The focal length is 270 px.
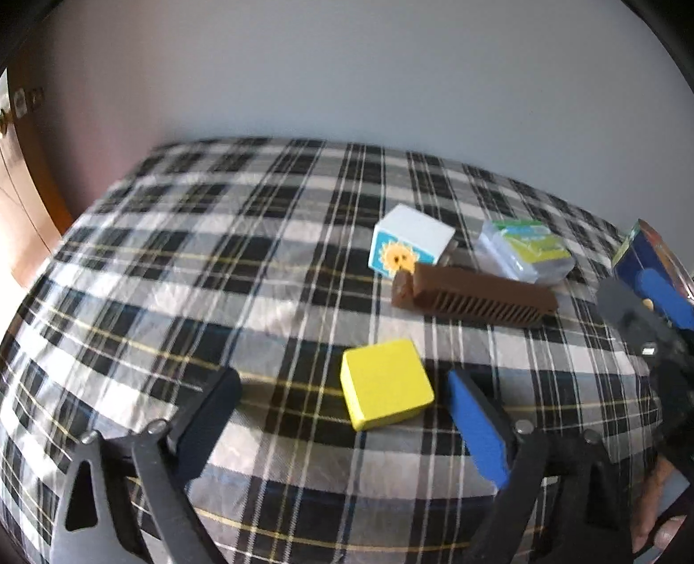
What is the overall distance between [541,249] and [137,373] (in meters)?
0.267

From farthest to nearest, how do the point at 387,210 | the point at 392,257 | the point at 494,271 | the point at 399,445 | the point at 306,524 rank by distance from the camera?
the point at 387,210 → the point at 494,271 → the point at 392,257 → the point at 399,445 → the point at 306,524

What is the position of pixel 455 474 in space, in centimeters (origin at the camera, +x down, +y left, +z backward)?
(8.4, -4.9, -9.2)

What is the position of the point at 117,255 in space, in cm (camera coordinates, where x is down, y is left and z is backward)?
(-2.4, 18.0, -15.8)

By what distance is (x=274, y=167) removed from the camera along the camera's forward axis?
0.811 ft

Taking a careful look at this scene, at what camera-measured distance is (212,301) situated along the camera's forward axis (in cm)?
14.1

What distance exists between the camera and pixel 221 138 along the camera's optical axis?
305 millimetres

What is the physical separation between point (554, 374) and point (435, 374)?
0.086 meters

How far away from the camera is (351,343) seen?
0.132 m

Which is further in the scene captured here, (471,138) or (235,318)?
(471,138)

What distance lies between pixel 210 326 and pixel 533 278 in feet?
0.658

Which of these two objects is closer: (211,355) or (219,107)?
(211,355)

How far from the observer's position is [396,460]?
0.096 metres

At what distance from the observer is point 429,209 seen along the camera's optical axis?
219 millimetres

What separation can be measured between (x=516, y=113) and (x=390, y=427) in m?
0.357

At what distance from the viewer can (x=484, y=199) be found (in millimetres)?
247

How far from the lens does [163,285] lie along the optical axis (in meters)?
0.144

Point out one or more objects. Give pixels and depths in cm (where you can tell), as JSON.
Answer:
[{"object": "plaid cloth", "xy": [216, 268], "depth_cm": 15.7}, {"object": "wooden door", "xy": [21, 206]}, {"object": "brown ribbed bar", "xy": [474, 295], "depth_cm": 12.7}, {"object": "yellow block", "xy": [387, 384], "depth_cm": 9.5}, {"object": "green label", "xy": [525, 250], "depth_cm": 15.4}]
